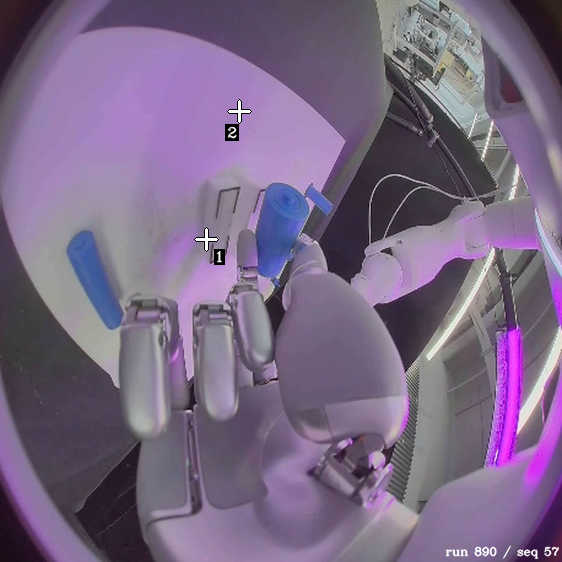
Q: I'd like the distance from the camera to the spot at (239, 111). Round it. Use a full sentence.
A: The estimated depth of the spot at (239, 111) from the camera is 0.08 m.
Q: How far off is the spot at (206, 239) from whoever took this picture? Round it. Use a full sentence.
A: The photo places the spot at (206, 239) at a depth of 0.12 m.
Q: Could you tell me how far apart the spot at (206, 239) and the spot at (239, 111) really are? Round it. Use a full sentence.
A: Measured in 3D, the distance from the spot at (206, 239) to the spot at (239, 111) is 0.08 m.
